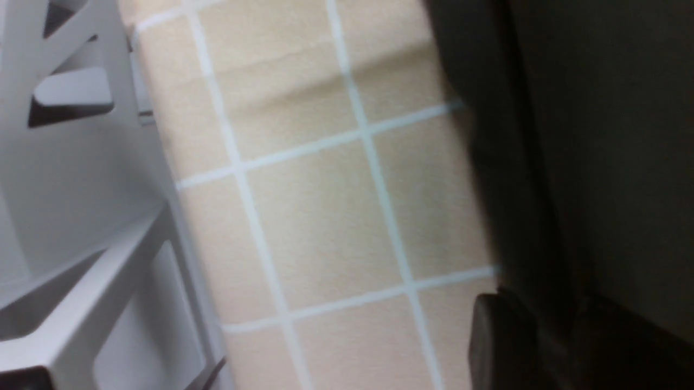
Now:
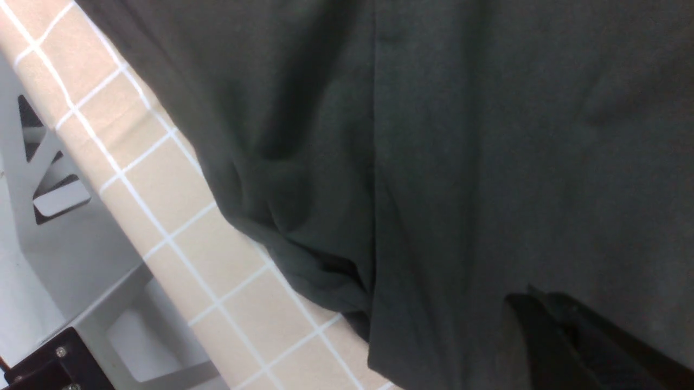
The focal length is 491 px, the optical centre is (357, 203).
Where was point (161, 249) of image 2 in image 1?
[261, 328]
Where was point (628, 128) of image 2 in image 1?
out of view
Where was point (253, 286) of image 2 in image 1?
out of view
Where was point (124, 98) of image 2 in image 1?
[298, 28]
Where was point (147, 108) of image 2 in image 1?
[339, 67]
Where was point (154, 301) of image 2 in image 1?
[157, 276]
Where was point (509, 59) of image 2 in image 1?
out of view
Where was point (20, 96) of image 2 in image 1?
out of view
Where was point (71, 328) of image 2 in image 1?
[45, 368]
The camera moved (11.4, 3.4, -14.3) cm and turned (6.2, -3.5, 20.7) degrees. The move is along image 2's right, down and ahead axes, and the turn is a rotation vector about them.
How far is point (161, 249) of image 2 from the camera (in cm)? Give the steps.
Match in image 1: (261, 328)
Lens distortion: small
Without the rotation = (261, 328) rotated by (-6.2, 3.5, -20.7) degrees = (350, 406)
Disparity in x = 350 − 161 = 189 px
Pixels from centre = 350 − 357 = -7 px
Depth = (focal length × move right − pixels from centre × move ahead) / disparity = (491 × 11.4 − (-7) × (-14.3)) / 189 = (5597.4 − 100.1) / 189 = 5497.3 / 189 = 29.1 cm
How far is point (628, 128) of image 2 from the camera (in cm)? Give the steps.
Match in image 1: out of view, so can't triangulate
Depth ≈ 24.2 cm
